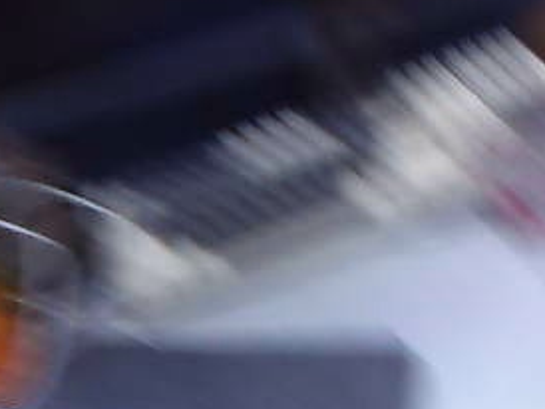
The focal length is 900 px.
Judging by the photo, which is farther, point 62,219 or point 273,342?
point 62,219

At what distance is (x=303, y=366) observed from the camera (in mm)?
605

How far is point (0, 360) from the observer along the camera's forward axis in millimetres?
649

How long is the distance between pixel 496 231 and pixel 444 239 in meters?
0.042

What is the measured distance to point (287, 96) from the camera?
0.879m

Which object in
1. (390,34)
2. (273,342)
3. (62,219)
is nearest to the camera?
(273,342)

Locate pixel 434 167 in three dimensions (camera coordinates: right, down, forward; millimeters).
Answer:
(133, -30, 736)

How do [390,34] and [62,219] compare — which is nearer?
[62,219]

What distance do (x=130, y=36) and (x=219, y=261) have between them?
0.600 feet

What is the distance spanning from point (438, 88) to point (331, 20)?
0.168 meters

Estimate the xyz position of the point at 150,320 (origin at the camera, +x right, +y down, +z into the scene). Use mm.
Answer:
(-92, 89, 720)

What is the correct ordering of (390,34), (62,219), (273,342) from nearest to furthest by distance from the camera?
(273,342), (62,219), (390,34)

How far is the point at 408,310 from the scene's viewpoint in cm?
65.8

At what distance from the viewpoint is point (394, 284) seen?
685 millimetres

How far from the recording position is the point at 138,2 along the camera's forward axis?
2.129ft

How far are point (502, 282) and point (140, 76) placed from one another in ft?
1.004

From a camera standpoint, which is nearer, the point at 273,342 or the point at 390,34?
the point at 273,342

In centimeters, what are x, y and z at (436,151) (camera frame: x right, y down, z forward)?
(13.8, -4.4, 75.2)

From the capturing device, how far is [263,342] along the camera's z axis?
2.081 ft

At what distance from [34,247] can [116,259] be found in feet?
0.199

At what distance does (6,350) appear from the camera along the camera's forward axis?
65.3 centimetres

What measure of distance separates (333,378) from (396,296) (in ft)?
0.357

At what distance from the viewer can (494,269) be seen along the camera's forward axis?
2.203 ft
